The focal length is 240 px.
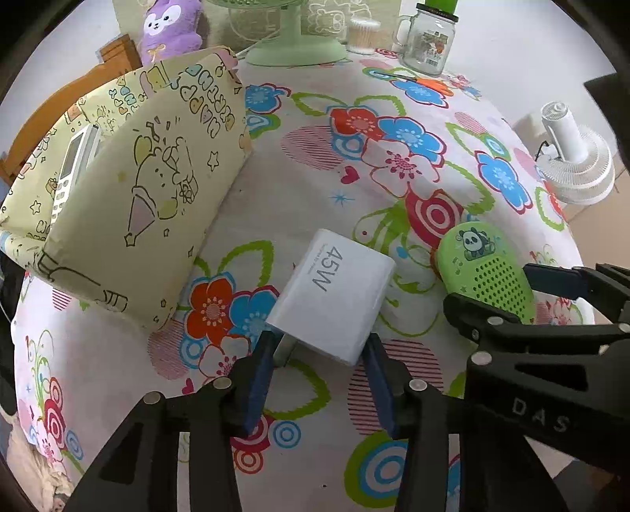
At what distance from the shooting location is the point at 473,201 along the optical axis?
0.167 metres

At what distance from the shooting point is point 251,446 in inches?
4.08

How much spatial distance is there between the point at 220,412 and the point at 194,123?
126mm

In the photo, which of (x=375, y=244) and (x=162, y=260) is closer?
(x=162, y=260)

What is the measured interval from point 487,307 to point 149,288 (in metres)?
0.161

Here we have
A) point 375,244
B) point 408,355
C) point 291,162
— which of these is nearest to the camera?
point 408,355

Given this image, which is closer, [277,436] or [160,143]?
[160,143]

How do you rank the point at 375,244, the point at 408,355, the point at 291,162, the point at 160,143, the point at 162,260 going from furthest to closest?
the point at 291,162
the point at 375,244
the point at 408,355
the point at 162,260
the point at 160,143

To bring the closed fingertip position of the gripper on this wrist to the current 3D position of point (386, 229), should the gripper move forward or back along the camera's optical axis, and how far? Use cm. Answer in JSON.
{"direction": "forward", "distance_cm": 2.3}

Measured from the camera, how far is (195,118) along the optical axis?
0.299ft

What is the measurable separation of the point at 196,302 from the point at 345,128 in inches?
7.49

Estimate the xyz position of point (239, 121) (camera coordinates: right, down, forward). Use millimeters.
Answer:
(-55, -109, 141)

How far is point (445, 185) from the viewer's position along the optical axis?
0.563ft

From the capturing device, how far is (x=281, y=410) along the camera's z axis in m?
0.112

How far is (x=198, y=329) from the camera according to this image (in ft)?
0.413

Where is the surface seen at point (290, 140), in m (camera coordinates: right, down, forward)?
(-0.023, -0.115, 0.183)

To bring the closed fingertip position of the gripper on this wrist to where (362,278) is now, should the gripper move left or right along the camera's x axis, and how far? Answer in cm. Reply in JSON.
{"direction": "right", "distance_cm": 2.1}

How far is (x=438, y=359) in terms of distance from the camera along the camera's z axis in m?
0.123

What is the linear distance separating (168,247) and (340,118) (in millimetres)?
193

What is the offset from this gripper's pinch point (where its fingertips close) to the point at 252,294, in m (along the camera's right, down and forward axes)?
(-0.037, -0.024, 0.004)

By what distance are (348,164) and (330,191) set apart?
0.033m

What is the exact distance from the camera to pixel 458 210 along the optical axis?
163 mm

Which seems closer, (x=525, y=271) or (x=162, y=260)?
(x=162, y=260)

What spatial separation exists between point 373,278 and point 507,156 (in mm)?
272

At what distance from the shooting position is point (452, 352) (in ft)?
0.409

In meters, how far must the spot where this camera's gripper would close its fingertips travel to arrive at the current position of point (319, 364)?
0.015

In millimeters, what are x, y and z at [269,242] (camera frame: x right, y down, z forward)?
(-30, -20, 147)
